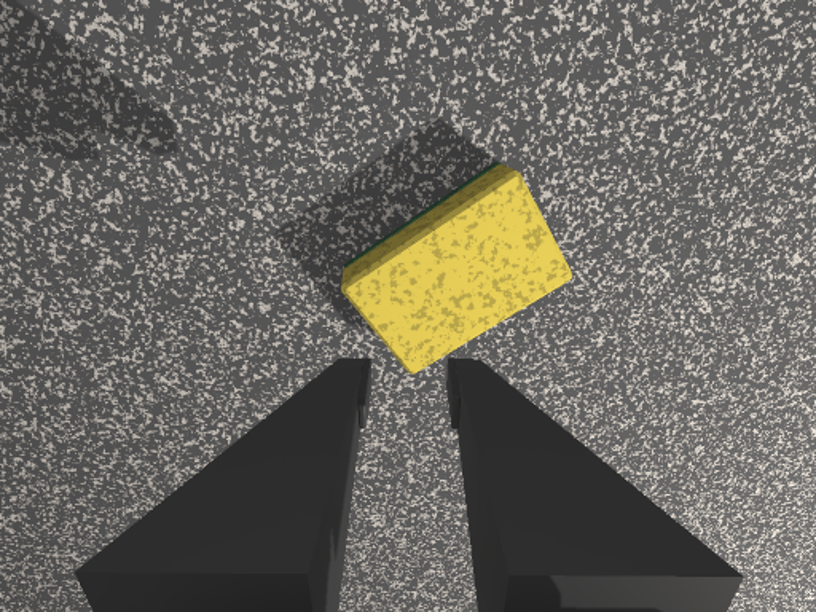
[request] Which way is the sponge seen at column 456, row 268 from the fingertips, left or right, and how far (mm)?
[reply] 20 mm right
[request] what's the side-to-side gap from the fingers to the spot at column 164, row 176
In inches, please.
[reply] 4.1 in left
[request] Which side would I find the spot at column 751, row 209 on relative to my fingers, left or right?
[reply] right
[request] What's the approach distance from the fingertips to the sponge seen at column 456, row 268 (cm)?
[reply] approx. 6.2 cm
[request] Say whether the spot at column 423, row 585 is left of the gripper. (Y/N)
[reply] N
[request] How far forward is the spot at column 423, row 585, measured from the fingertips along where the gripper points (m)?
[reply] approx. 0.095 m
